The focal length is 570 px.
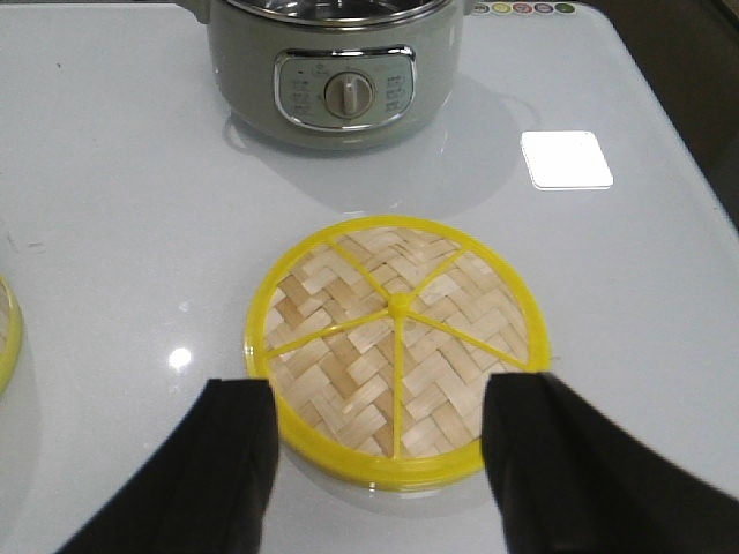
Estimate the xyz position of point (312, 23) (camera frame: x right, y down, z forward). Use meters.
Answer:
(-0.041, -0.184, 0.439)

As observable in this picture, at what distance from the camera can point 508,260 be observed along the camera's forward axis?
0.484 metres

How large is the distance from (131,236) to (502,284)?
0.310 m

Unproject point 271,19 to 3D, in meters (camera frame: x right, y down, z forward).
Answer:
(-0.073, -0.189, 0.443)

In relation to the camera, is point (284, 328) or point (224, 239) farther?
point (224, 239)

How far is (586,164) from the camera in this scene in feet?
1.840

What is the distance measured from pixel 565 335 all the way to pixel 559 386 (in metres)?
0.359

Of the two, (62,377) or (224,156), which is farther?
(224,156)

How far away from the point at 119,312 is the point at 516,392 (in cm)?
39.9

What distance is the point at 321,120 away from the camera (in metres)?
0.492

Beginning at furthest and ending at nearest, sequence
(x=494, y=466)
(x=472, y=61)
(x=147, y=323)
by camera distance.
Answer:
(x=472, y=61) → (x=147, y=323) → (x=494, y=466)

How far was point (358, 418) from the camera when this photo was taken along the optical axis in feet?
1.193

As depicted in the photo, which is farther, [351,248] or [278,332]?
[351,248]

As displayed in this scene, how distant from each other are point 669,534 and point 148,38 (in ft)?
2.394

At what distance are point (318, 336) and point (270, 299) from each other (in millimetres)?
54

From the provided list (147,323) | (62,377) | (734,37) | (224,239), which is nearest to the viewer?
(62,377)

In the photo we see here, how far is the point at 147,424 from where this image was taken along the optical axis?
0.384 m

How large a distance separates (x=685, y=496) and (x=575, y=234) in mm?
460

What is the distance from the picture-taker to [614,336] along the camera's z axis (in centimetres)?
44.1

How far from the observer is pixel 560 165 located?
0.558 metres

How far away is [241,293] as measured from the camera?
1.484 feet

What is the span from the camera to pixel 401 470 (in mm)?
350

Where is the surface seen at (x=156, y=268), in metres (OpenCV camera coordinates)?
(-0.170, 0.004, 0.464)
